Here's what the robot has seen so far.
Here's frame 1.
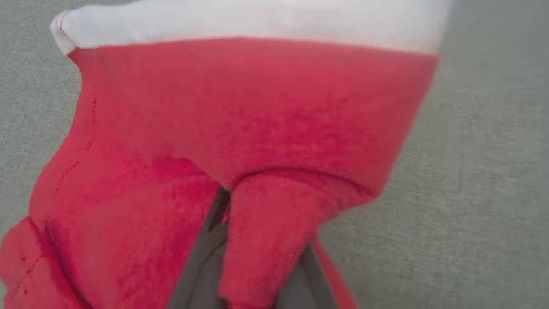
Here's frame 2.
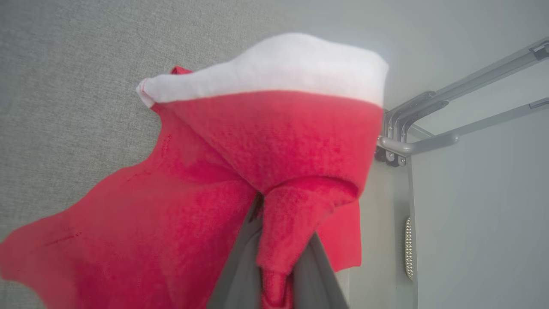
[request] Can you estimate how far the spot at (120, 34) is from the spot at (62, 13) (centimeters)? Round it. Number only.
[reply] 5
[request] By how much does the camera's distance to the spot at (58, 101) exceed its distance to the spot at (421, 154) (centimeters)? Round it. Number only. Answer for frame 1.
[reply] 5
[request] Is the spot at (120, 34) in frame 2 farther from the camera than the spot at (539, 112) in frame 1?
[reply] yes
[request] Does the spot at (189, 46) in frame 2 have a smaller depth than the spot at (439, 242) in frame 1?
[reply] no
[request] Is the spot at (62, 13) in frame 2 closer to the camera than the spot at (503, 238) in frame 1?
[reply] no
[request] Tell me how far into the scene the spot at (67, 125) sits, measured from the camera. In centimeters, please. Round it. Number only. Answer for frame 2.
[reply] 15
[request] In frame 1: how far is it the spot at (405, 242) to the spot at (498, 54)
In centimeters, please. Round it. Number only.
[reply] 10
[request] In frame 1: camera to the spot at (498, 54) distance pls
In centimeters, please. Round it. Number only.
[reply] 16
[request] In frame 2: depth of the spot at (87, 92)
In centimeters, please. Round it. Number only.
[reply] 16
